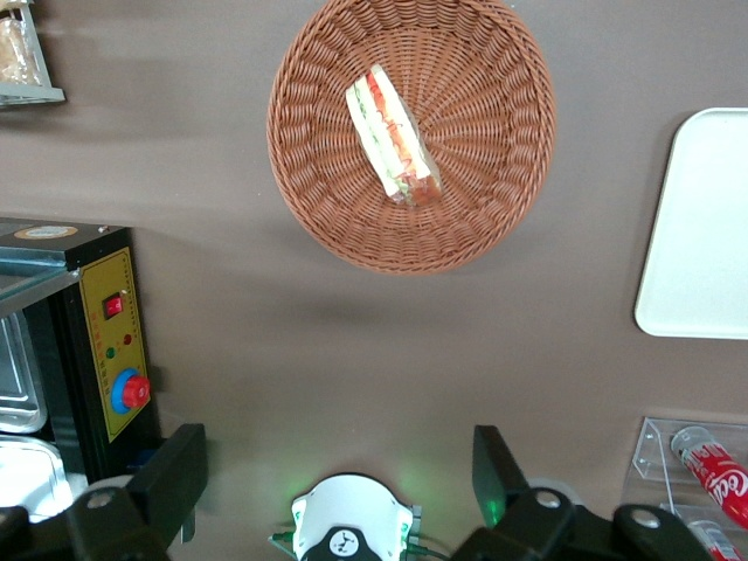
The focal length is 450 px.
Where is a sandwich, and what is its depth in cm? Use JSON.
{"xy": [390, 138], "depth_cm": 41.8}
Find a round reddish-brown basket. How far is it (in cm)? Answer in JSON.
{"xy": [314, 199], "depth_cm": 51.9}
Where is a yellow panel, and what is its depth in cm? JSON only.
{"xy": [111, 339], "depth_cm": 55.9}
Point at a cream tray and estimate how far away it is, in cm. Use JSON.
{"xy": [703, 234], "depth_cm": 52.7}
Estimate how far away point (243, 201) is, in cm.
55.8
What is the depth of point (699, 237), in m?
0.528
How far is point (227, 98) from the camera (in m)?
0.517
